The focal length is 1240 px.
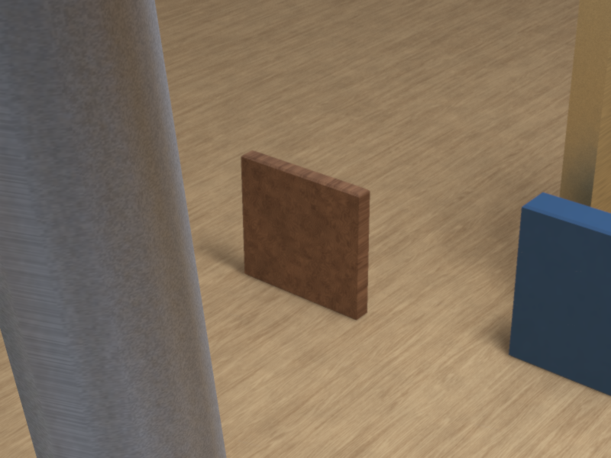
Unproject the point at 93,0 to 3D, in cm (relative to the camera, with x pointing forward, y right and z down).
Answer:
(26.5, -4.5, -4.9)

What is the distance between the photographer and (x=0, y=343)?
84.47 inches

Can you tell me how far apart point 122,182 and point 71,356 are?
0.052 metres

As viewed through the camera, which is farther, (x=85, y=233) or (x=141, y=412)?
(x=141, y=412)

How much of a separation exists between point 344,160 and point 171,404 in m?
2.481

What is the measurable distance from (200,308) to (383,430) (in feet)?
5.305

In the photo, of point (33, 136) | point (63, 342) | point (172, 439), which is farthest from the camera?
point (172, 439)

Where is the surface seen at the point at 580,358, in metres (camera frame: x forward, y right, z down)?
(2.008, 0.445, 0.210)

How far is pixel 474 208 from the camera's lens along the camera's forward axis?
2593mm

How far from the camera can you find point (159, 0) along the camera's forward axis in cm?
385.5

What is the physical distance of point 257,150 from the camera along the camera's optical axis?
9.363 feet

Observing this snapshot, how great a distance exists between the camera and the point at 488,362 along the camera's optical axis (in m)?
2.089

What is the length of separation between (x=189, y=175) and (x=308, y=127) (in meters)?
0.374

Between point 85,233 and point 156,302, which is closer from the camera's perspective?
point 85,233

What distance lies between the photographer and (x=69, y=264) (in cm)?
29.8

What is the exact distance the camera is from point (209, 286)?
7.591 ft

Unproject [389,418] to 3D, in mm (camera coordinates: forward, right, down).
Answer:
(1952, 133, 299)

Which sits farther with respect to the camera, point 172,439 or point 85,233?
point 172,439

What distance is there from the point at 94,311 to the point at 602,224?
167.9cm

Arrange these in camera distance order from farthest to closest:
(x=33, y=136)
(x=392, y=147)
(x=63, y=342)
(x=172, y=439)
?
(x=392, y=147)
(x=172, y=439)
(x=63, y=342)
(x=33, y=136)

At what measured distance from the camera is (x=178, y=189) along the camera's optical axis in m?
0.315

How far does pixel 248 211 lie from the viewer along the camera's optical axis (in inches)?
89.62

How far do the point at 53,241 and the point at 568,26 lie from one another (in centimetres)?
347.8
